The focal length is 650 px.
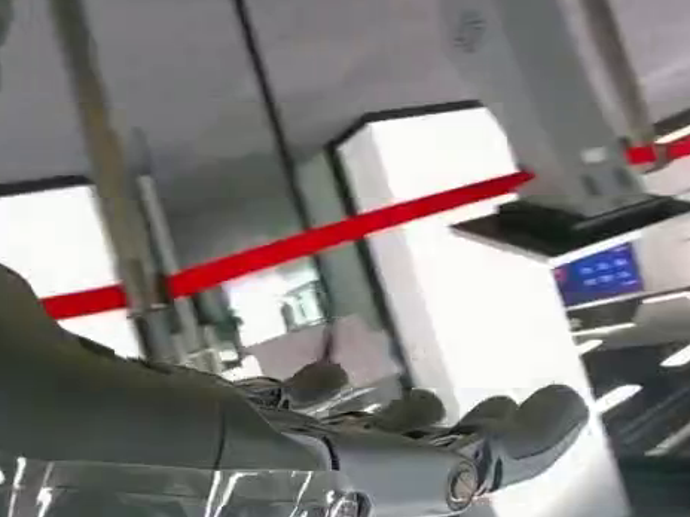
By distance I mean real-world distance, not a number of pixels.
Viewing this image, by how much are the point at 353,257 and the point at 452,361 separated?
93.4 cm

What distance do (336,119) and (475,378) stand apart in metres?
1.545

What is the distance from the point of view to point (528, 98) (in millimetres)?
1272

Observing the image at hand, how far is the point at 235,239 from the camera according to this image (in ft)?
12.519

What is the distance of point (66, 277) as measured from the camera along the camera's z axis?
9.220ft

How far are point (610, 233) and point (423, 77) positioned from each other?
2077mm

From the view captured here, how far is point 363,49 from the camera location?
266.4 centimetres

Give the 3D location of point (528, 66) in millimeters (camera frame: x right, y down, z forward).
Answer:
(379, -397, 1282)

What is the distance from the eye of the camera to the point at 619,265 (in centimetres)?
614.3

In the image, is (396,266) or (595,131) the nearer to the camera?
(595,131)

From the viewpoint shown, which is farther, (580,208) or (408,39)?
(408,39)

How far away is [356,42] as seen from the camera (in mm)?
2567

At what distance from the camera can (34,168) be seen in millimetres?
2675

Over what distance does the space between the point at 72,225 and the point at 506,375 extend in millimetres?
2231

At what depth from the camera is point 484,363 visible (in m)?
3.371

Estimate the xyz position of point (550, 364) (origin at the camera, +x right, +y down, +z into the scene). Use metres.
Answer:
(1.178, 0.608, 3.560)

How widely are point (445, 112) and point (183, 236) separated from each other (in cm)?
163.6

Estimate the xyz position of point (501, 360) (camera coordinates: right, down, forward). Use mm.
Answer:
(856, 553, 3422)

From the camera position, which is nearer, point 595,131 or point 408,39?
point 595,131

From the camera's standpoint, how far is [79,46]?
1.280 metres

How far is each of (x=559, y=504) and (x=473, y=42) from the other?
2.854 meters
